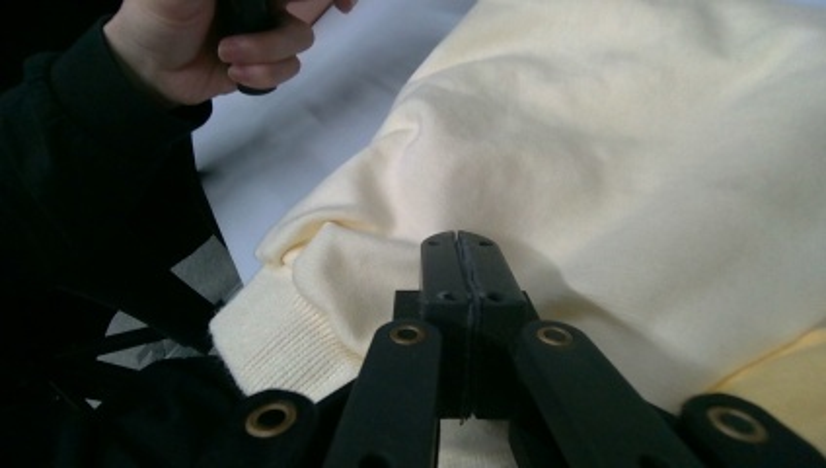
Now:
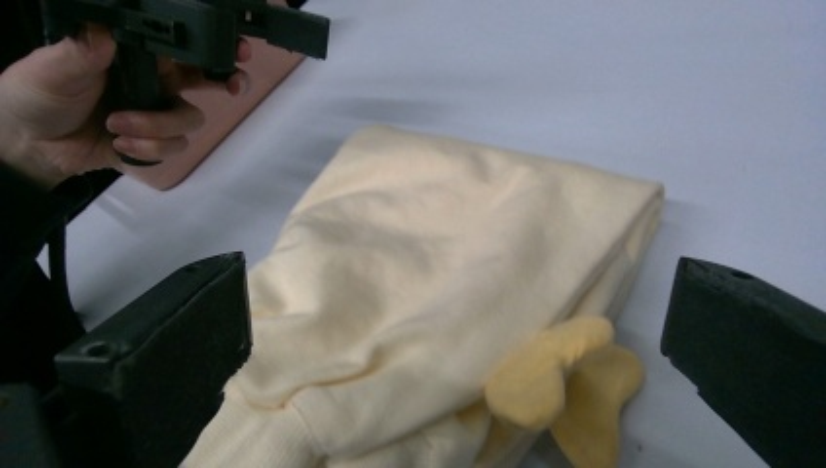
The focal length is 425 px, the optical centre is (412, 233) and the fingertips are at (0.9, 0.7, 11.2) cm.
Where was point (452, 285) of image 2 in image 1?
[639, 221]
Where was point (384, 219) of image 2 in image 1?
[539, 100]
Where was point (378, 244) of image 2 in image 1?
[529, 141]
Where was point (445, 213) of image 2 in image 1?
[638, 100]
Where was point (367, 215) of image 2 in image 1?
[514, 91]
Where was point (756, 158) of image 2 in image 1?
out of view
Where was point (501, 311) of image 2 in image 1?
[733, 280]
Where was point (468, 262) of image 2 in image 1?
[672, 185]
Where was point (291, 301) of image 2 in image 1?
[402, 218]
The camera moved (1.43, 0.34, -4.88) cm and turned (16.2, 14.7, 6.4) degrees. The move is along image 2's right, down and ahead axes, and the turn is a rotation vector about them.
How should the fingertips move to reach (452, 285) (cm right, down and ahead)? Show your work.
Match in image 1: (639, 221)
Lens distortion: small
Without the rotation = (639, 221) rotated by (-16.2, -14.7, -6.4) degrees = (521, 321)
Disparity in x = 521 - 452 = 69 px
Pixels from centre = 521 - 412 = 109 px
Depth = (focal length · move right - pixels from centre · move ahead) / disparity = (425 · 1.43 - 109 · (-4.88)) / 69 = (607.75 - (-531.92)) / 69 = 1139.67 / 69 = 16.5 cm
Right of the camera = (x - centre x) · depth / focal length = (452 - 412) · 16.5 / 425 = 1.6 cm
Down from the camera = (y - centre y) · depth / focal length = (285 - 233) · 16.5 / 425 = 2.0 cm
From the fingertips = (right, down, depth) - fingertips = (1.6, 2.0, 16.5) - (0.9, 0.7, 11.2) = (0.7, 1.3, 5.3) cm
Between the fingers? no
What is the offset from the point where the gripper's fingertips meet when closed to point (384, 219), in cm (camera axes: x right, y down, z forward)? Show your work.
Match in image 1: (539, 100)
Lens distortion: small
Without the rotation = (539, 100) rotated by (-16.2, -14.7, -6.4) degrees = (415, 221)
Disparity in x = 415 - 384 = 31 px
Pixels from centre = 415 - 412 = 3 px
Depth = (focal length · move right - pixels from centre · move ahead) / disparity = (425 · 1.43 - 3 · (-4.88)) / 31 = (607.75 - (-14.64)) / 31 = 622.39 / 31 = 20.1 cm
Right of the camera = (x - centre x) · depth / focal length = (384 - 412) · 20.1 / 425 = -1.3 cm
Down from the camera = (y - centre y) · depth / focal length = (219 - 233) · 20.1 / 425 = -0.7 cm
From the fingertips = (right, down, depth) - fingertips = (-1.3, -0.7, 20.1) - (0.9, 0.7, 11.2) = (-2.2, -1.4, 8.9) cm
Between the fingers? no
